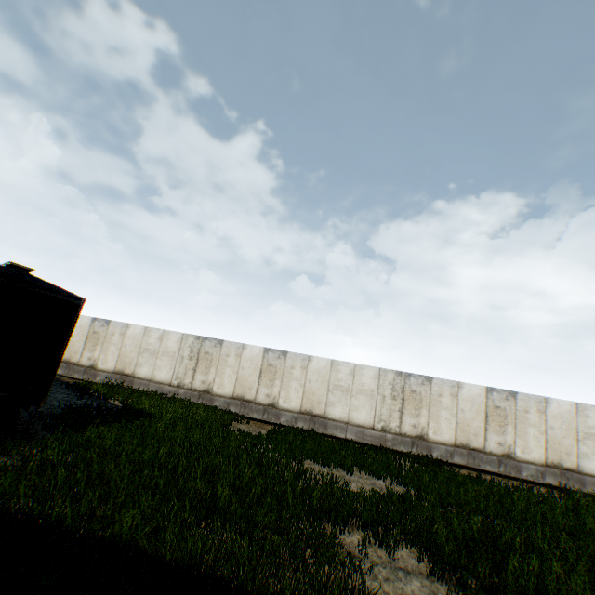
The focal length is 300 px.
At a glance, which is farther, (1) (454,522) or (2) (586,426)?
(2) (586,426)

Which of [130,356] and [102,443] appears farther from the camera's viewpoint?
[130,356]

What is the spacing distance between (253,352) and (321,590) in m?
12.3

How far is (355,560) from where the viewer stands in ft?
17.2

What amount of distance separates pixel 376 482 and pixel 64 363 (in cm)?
1845

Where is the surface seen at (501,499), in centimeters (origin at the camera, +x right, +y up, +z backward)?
(662, -656, -966)

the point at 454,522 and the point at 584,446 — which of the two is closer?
the point at 454,522

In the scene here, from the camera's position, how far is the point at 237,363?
637 inches

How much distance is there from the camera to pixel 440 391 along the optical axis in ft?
47.0

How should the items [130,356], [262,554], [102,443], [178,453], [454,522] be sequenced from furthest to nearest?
[130,356] > [178,453] > [102,443] > [454,522] > [262,554]

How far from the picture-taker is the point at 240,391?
15.8m

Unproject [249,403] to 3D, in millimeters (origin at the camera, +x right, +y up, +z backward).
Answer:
(-2501, -5560, -15539)

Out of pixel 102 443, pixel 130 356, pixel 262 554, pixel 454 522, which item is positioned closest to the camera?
pixel 262 554

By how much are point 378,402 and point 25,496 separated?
13.0 m

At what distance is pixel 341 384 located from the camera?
15102mm

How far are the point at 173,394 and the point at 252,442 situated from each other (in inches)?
274

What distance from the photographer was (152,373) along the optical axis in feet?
55.1

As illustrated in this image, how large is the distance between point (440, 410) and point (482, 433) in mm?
2004

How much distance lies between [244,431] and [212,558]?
26.6 feet

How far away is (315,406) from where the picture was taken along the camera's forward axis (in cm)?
1505

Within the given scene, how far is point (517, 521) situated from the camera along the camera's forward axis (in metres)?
7.98

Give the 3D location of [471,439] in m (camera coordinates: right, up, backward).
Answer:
(8.02, -6.52, -13.68)

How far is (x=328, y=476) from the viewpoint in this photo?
31.4 feet
